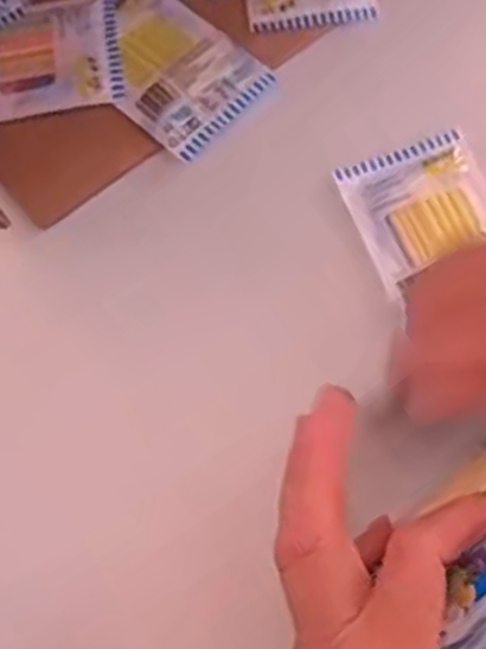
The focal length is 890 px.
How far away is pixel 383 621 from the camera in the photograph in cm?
27.7

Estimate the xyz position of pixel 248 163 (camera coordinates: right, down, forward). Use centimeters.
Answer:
(0.3, -7.8, 43.0)

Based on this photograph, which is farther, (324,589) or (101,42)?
(101,42)

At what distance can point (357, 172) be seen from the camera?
0.414 meters

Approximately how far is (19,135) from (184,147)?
79 millimetres

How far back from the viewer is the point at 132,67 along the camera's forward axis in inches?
17.30

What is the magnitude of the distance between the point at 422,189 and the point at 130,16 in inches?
6.83

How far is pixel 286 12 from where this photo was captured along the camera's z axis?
44.8 centimetres

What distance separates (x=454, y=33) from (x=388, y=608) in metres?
0.350

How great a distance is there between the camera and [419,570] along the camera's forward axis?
0.281 metres

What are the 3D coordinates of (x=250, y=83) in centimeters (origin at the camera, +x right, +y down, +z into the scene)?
(0.4, -11.7, 43.5)

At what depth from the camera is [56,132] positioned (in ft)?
1.425

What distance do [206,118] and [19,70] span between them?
0.309ft

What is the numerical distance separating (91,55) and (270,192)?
0.362 feet

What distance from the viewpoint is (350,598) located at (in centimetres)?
29.1

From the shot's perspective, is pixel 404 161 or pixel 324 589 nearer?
pixel 324 589

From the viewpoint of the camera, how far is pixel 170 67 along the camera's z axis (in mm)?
439

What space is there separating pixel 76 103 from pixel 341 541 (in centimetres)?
25.2

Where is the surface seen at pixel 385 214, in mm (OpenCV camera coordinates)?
(66, -51, 404)

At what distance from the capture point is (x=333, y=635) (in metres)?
0.290
